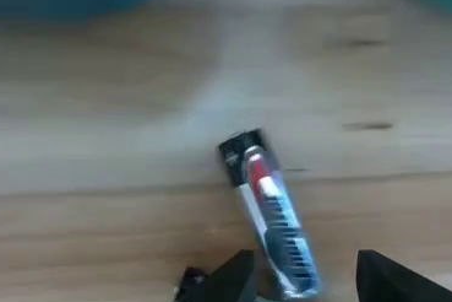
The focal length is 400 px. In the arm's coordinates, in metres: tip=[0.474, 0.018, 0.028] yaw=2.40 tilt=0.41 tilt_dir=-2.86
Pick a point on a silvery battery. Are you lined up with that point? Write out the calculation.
Silvery battery: at (274, 216)
Where the gripper would land: (297, 265)
Offset right in the image ≈ -0.006 m
Offset up in the image ≈ 0.014 m
Image right, in the arm's axes = (cos(yaw), sin(yaw)) = (cos(2.40), sin(2.40)) = (-0.737, 0.675)
Image up, in the arm's axes = (-sin(yaw), cos(yaw)) = (-0.675, -0.737)
Move = offset right × image right + offset up × image up = -0.006 × (-0.737, 0.675) + 0.014 × (-0.675, -0.737) = (-0.005, -0.014) m
Target = tip + move = (0.474, 0.018) + (-0.005, -0.014) = (0.469, 0.004) m
Distance to move = √((-0.005)² + (-0.014)²) = 0.015 m
Lined up (within 0.02 m)? 0.015 < 0.02, so yes
